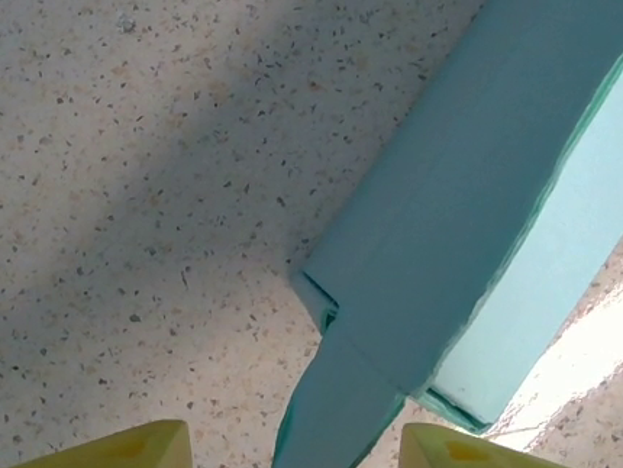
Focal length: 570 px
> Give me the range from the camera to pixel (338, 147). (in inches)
That's 8.7 in.
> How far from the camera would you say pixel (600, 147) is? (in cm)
The camera is 11.4 cm from pixel (600, 147).
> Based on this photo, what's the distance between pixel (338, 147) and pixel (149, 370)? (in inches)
I get 4.5 in.
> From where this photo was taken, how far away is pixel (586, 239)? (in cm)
11.6 cm, roughly.
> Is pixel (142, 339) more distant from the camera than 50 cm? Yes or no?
no
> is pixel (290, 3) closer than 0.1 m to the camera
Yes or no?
no
